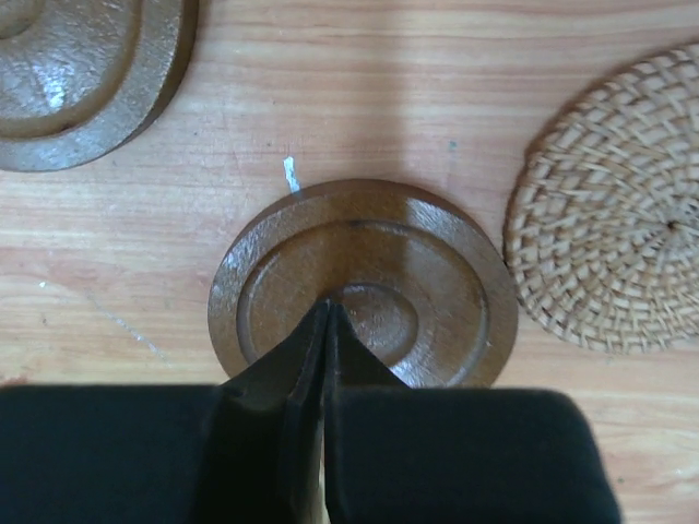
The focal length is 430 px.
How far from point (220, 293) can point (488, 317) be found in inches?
3.66

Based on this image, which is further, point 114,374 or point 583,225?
point 114,374

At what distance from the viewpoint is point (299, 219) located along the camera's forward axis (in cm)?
13.5

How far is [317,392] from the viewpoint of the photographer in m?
0.087

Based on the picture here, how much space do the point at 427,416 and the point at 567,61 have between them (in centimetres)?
12.1

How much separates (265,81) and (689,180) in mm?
134

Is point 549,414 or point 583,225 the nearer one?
point 549,414

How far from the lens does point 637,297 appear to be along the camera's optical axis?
0.503 feet

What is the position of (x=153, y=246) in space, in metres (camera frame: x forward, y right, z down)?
(0.149, -0.068, -0.005)

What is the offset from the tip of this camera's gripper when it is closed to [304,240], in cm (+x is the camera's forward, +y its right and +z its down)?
(-1.1, -0.7, -2.6)

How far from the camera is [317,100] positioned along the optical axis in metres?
0.124

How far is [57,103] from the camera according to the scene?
118 millimetres

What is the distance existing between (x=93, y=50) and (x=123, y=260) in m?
0.070

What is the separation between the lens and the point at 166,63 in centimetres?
11.1

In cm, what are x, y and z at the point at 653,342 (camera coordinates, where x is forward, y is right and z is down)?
(16.3, 11.9, 3.2)

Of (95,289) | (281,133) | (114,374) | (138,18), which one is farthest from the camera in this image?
(114,374)

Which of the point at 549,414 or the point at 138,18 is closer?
the point at 549,414

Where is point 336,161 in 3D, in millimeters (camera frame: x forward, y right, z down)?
(132, -3, -31)

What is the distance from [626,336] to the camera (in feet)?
0.529

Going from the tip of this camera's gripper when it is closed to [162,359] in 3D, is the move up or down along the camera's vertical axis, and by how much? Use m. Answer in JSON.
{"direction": "down", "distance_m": 0.022}

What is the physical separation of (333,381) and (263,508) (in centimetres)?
3.0

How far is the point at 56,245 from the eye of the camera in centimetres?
14.9

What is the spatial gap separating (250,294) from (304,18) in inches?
3.42

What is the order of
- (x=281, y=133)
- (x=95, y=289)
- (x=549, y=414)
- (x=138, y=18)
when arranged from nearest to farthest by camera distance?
(x=549, y=414)
(x=138, y=18)
(x=281, y=133)
(x=95, y=289)

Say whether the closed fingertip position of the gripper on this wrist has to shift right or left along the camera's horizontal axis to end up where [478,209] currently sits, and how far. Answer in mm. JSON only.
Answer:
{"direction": "right", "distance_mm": 50}

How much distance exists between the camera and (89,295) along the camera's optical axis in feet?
0.524

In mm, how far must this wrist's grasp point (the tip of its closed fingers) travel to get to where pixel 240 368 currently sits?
43
